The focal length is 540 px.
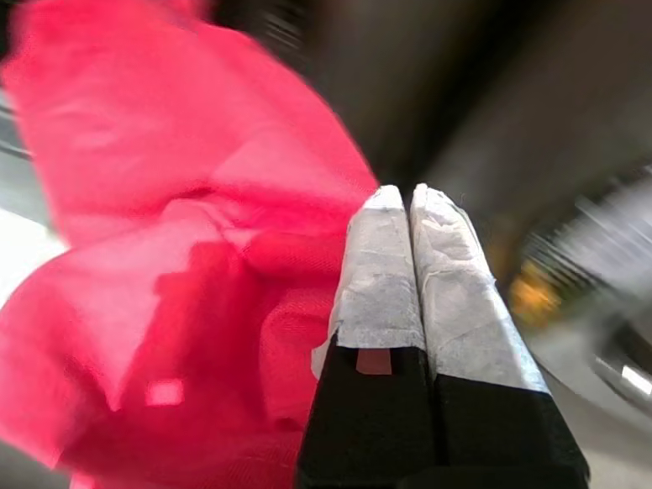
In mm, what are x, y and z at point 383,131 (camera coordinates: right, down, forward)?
(40, -78, 369)

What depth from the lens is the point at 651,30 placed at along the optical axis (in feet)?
0.62

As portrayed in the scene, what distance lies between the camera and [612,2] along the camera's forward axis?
0.19 meters

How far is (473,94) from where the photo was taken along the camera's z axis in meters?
0.29

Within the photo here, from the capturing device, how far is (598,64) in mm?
215

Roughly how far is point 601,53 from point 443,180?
163 mm

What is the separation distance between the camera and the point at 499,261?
384 millimetres

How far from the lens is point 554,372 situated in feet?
1.64

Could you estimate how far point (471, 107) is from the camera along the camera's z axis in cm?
30.0

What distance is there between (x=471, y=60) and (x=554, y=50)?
52mm

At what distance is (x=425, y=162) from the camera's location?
379mm

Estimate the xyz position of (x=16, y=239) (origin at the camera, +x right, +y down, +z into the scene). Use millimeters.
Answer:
(-419, -8, 761)
